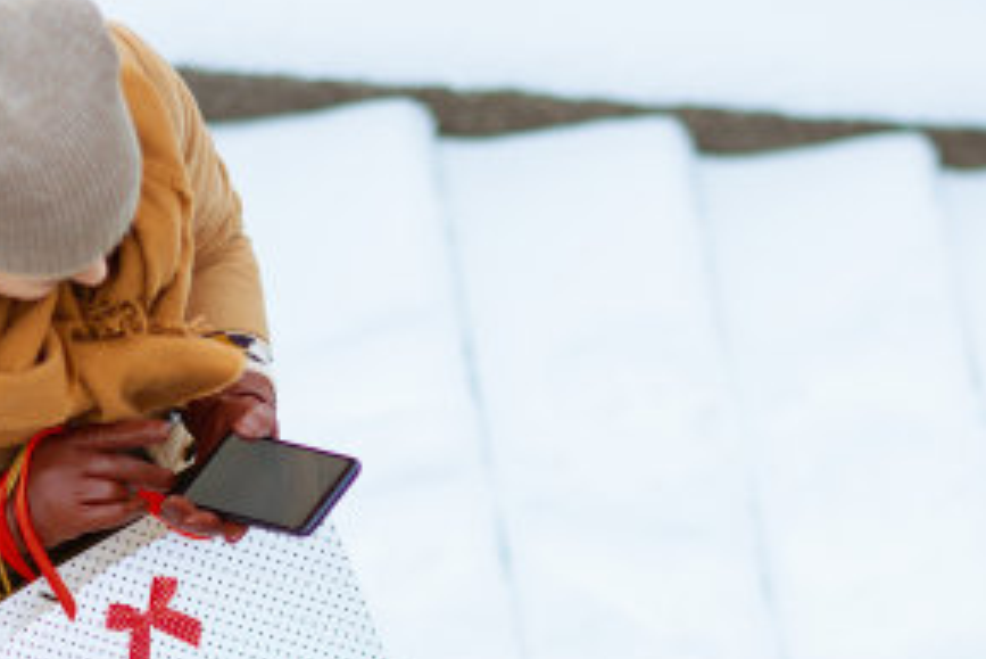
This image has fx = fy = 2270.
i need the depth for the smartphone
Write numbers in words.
One hundred seventy-nine centimetres.

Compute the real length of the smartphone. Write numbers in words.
Fourteen centimetres.

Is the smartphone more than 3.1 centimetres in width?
Yes.

